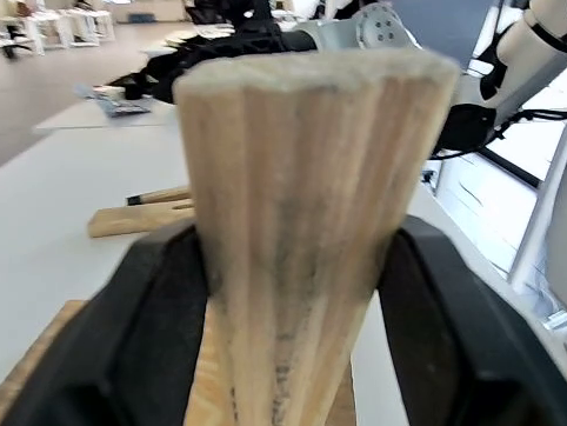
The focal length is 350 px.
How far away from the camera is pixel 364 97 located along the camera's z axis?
0.199ft

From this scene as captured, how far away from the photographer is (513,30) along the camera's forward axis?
0.367 meters

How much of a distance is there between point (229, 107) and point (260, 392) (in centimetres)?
7.9

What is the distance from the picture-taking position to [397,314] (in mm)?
77

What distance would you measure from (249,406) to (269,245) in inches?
2.36

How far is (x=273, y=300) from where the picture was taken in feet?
0.272

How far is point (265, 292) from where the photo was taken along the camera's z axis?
0.269 ft

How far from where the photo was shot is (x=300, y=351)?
0.299 feet

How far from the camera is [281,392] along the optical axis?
0.100m

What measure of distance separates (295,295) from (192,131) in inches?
1.69

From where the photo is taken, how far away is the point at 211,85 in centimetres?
6.1

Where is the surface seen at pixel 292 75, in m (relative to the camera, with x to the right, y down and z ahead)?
(0.001, -0.023, 0.060)

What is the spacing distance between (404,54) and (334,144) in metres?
0.020

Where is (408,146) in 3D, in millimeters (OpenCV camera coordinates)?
(23, -13, 67)

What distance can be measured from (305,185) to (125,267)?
3.8 centimetres

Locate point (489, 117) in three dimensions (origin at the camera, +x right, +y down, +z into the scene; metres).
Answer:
(0.231, -0.108, 0.406)

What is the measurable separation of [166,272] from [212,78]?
3.7cm

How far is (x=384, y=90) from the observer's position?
2.40 inches
